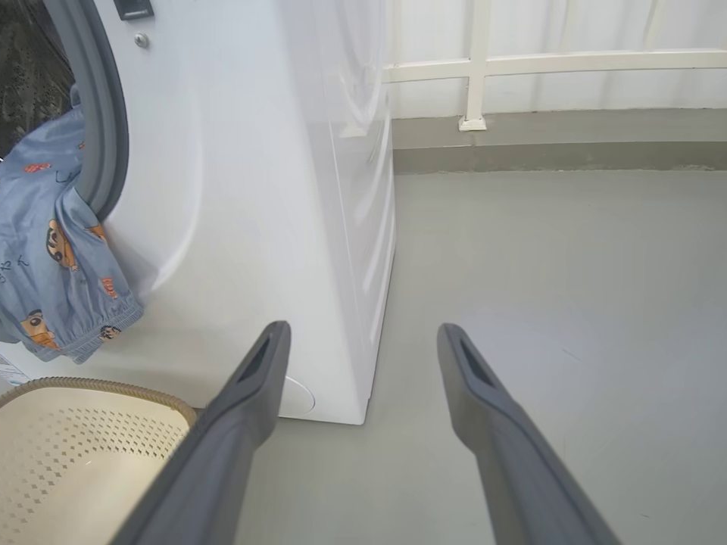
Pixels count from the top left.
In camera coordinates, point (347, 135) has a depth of 31cm.
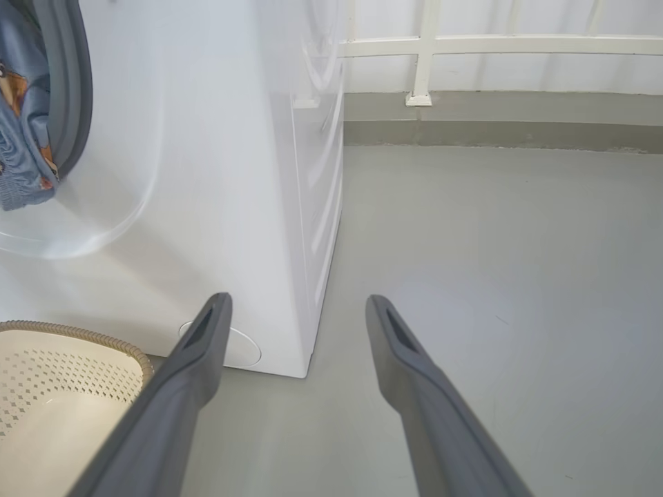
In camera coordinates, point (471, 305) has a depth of 54cm.
